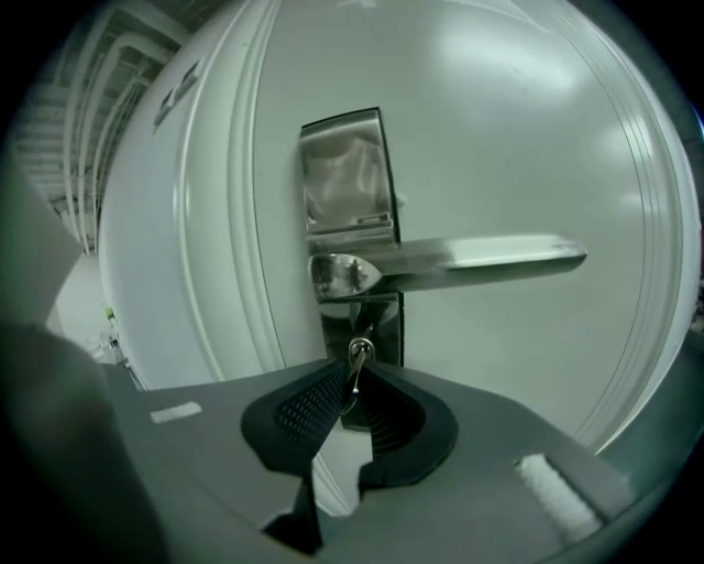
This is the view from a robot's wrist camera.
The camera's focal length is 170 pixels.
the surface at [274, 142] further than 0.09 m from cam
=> Yes.
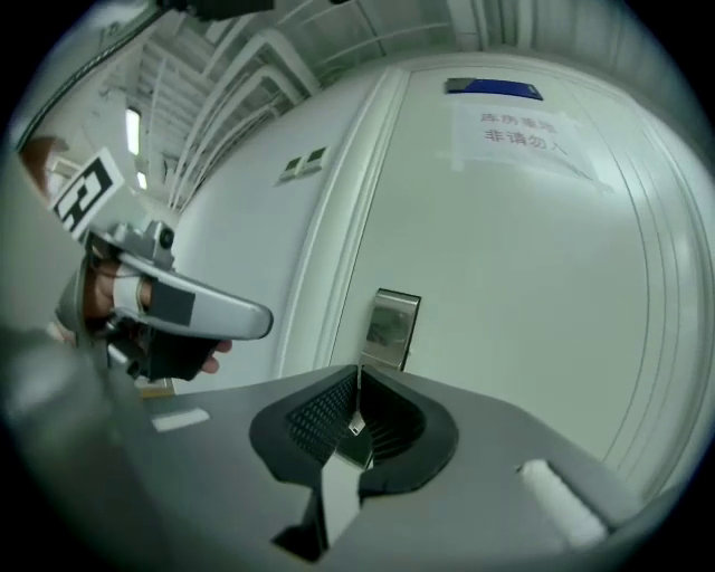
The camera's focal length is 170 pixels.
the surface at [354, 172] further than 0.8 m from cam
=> No.
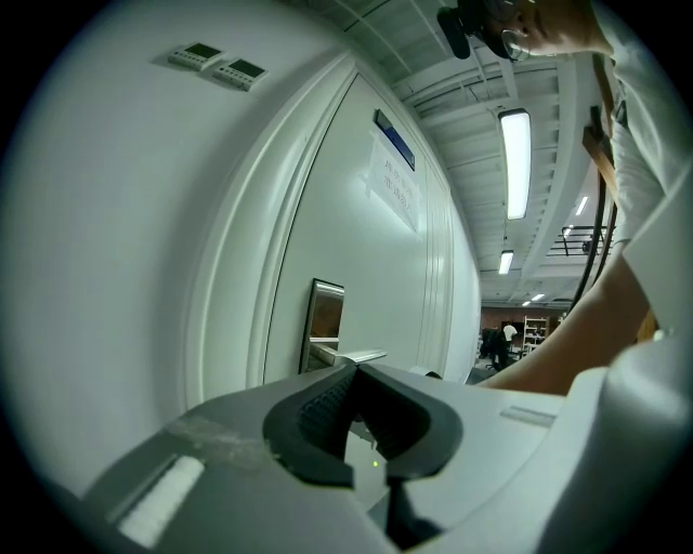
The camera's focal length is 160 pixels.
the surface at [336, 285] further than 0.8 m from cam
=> No.
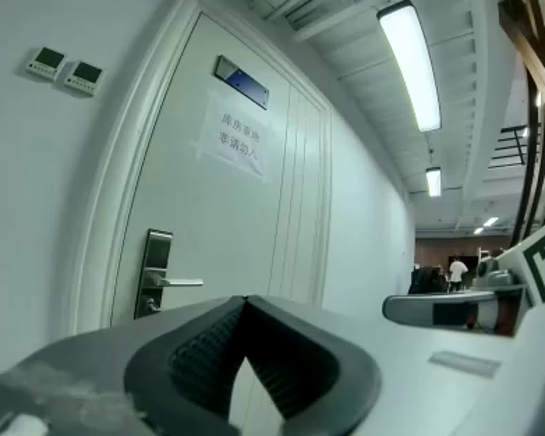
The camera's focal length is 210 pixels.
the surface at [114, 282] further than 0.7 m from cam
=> No.
